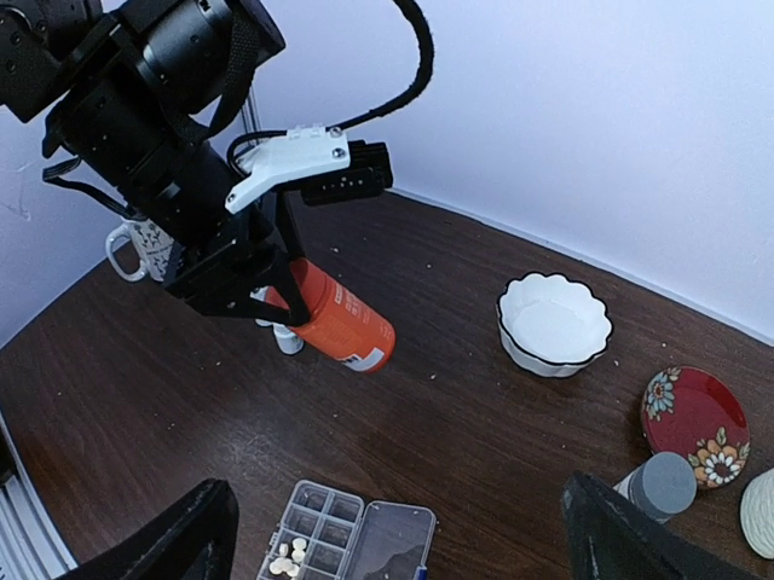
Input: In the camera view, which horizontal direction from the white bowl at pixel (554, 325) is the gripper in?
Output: left
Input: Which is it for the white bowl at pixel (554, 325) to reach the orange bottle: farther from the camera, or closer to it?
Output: closer
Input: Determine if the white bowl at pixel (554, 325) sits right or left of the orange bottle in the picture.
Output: right
